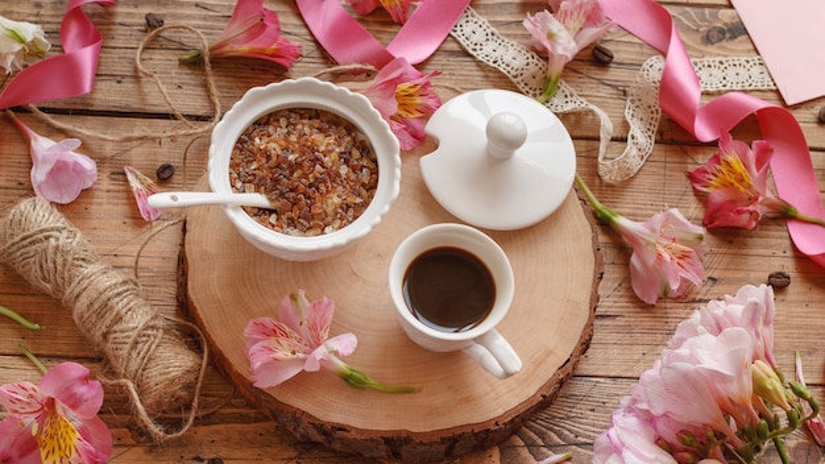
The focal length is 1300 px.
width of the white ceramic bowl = 9.8 centimeters
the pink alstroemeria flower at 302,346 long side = 9.4 centimeters
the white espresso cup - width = 6.5 centimeters
